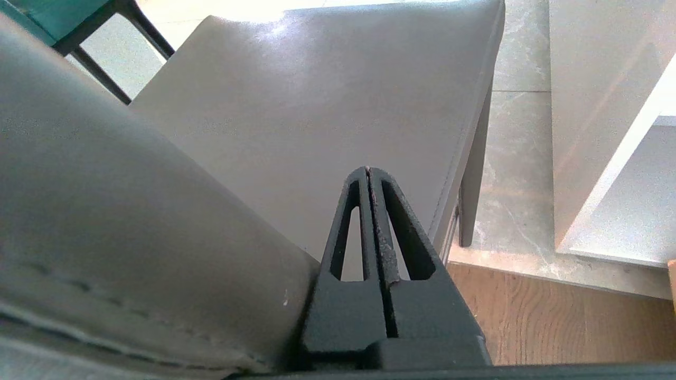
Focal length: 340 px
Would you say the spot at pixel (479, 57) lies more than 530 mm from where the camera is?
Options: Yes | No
No
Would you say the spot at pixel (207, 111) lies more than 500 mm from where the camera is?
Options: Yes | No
No
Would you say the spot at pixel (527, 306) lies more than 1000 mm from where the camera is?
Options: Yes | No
No
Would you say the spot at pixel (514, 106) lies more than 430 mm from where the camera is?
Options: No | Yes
Yes
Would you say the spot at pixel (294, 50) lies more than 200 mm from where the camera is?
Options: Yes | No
Yes
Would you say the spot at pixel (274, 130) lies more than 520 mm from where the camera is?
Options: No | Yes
No
